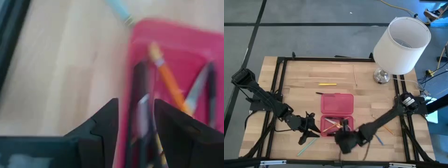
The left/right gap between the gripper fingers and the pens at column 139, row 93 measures 0.4 inches right.
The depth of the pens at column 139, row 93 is 6.8 inches.
